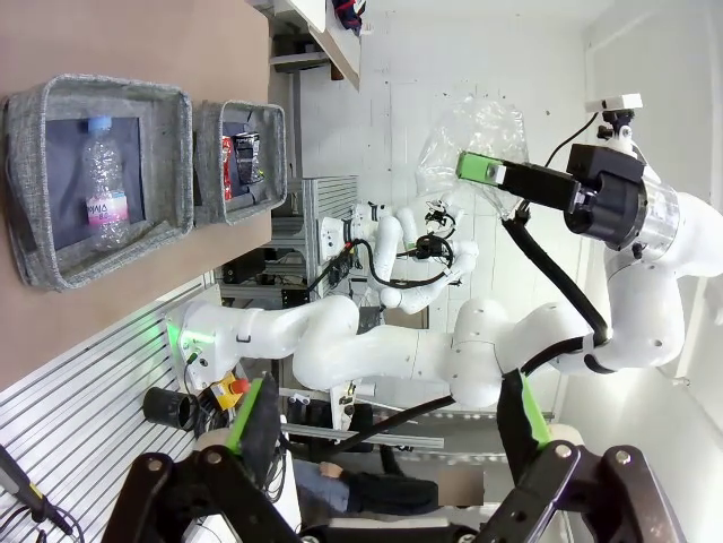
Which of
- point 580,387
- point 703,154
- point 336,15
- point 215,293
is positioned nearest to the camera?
point 215,293

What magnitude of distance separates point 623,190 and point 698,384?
204.6 centimetres

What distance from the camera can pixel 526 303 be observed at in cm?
368.2

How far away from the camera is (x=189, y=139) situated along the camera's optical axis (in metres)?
0.542

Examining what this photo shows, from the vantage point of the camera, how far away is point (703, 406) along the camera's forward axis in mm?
1498

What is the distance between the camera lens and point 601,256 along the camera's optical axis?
9.945 feet

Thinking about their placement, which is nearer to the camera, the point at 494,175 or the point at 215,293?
the point at 494,175

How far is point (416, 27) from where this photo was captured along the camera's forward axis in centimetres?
310.6

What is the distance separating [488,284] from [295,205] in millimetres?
2037

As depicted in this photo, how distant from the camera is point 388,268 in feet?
6.404

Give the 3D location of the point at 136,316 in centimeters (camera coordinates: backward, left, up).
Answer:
(-73.9, 46.7, -7.7)

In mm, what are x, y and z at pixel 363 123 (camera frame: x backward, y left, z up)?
(-3465, 28, 1368)

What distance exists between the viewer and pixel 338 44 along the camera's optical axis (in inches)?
80.15

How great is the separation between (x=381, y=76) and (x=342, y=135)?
63.7cm

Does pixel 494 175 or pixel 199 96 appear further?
pixel 199 96

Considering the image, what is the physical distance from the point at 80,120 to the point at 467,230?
134.82 inches

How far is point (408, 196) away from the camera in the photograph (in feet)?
11.747

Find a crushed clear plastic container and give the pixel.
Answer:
(475, 136)
